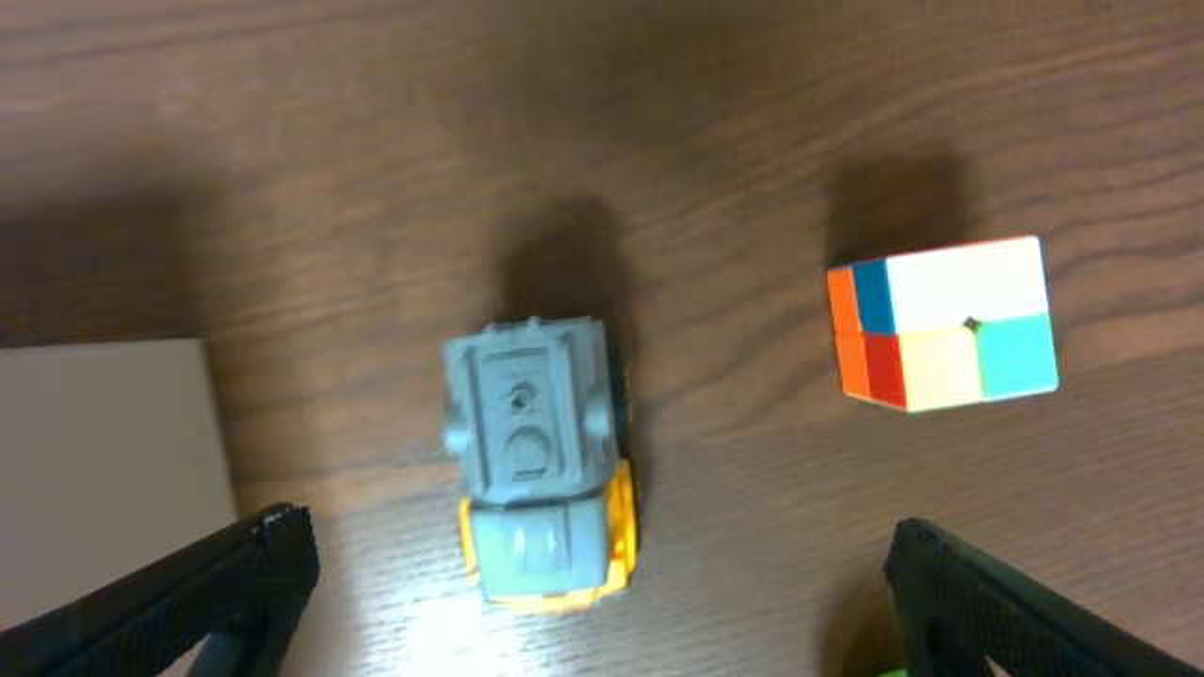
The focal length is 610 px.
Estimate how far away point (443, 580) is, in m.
0.24
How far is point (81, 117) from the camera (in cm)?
23.6
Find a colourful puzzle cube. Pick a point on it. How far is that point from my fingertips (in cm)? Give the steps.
Where the fingertips would meet: at (595, 560), depth ~ 9.5 cm
Colourful puzzle cube: at (943, 309), depth ~ 18.9 cm
Ahead = object depth - fingertip depth = 18.9 - 9.5 = 9.4 cm
Right of the fingertips ~ 10.8 cm
Down from the fingertips ~ -4.3 cm
Distance = sqrt(ahead**2 + right**2 + down**2) = sqrt(9.4**2 + 10.8**2 + (-4.3)**2) = 14.9 cm
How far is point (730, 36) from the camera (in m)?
0.24
